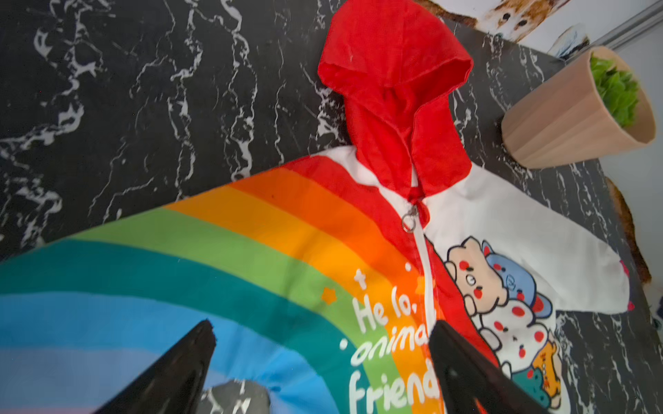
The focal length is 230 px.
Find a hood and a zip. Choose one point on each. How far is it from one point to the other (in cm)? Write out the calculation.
Hood: at (394, 62), depth ~ 30.1 cm
Zip: at (411, 222), depth ~ 28.1 cm
Gap across the image ~ 19.3 cm
Depth gap = 30.1 - 28.1 = 2.0 cm
Distance = sqrt(gap across the image**2 + depth gap**2) = sqrt(19.3**2 + 2.0**2) = 19.4 cm
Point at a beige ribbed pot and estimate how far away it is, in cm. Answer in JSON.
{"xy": [560, 128], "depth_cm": 31.1}
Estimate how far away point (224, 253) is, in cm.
21.2
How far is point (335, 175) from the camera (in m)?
0.259
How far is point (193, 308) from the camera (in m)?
0.194
